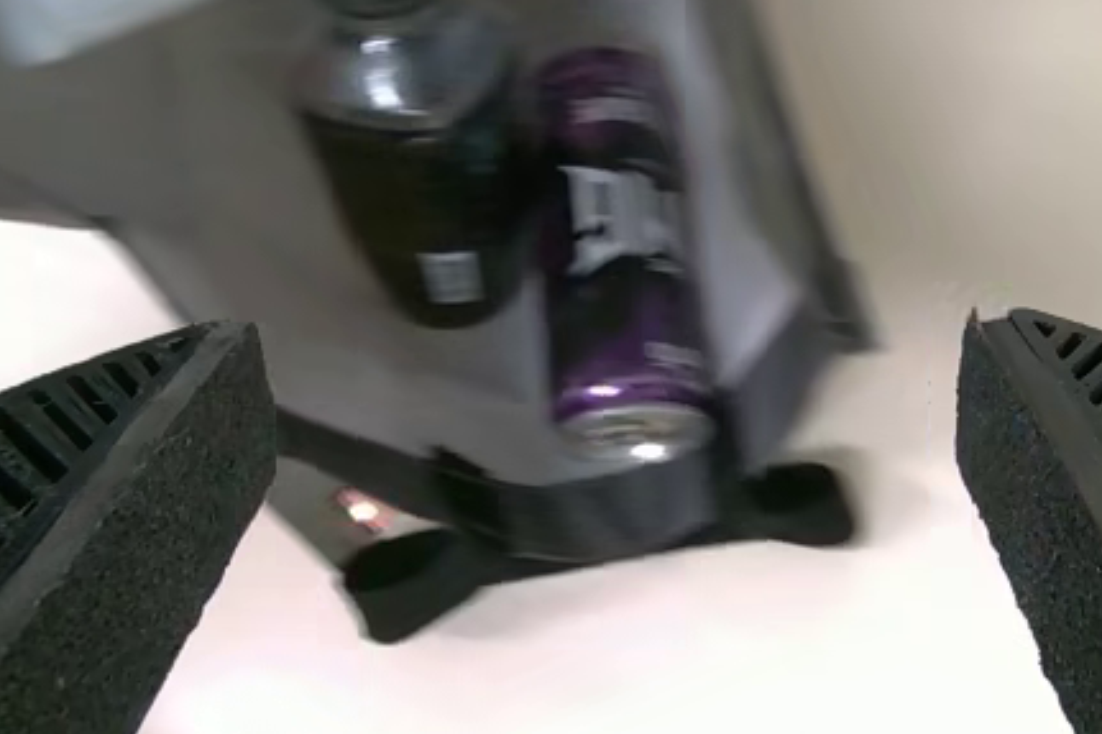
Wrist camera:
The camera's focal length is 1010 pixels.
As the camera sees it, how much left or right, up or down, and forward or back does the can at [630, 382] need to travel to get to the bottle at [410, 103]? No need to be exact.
left 7 cm; up 9 cm; back 1 cm
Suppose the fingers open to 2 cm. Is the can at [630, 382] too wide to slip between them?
yes
